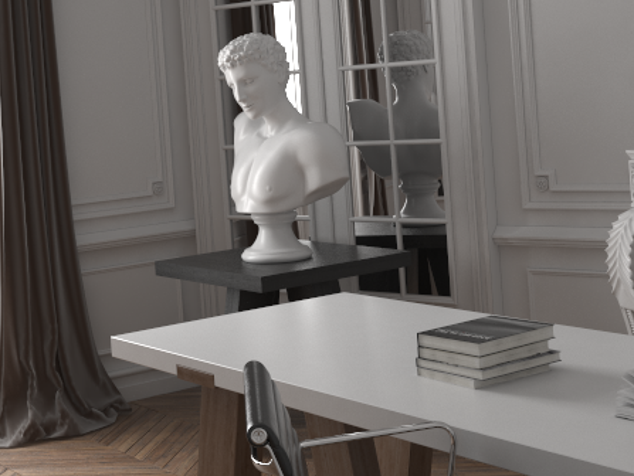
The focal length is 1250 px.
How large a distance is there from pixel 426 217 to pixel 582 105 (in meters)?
0.82

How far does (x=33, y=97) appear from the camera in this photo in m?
5.43

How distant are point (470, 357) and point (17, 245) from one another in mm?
3037

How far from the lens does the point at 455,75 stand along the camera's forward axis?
520 centimetres

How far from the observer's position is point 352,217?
5587mm

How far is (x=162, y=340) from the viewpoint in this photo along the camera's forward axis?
3604 millimetres

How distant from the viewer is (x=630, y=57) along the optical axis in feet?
15.9

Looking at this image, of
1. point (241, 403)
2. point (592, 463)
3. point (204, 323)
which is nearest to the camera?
point (592, 463)

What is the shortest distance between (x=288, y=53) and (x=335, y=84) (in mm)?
290

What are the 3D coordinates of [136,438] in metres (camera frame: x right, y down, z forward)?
(-0.76, 0.85, 5.37)

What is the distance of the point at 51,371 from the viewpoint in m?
5.52

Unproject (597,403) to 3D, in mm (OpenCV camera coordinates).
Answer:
(577, 337, 2742)

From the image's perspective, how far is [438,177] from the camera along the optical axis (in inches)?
209

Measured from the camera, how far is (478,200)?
5207 millimetres

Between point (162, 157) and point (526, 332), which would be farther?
point (162, 157)

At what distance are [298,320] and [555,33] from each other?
187 cm

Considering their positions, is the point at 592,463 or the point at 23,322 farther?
the point at 23,322

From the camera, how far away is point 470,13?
5090 millimetres

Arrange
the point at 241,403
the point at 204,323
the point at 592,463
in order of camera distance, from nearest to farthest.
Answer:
the point at 592,463, the point at 241,403, the point at 204,323

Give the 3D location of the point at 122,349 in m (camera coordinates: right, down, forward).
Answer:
(-0.56, 0.32, 3.65)

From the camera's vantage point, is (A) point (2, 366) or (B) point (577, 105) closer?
(B) point (577, 105)

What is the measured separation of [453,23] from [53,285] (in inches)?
82.0

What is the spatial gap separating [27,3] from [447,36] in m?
1.86
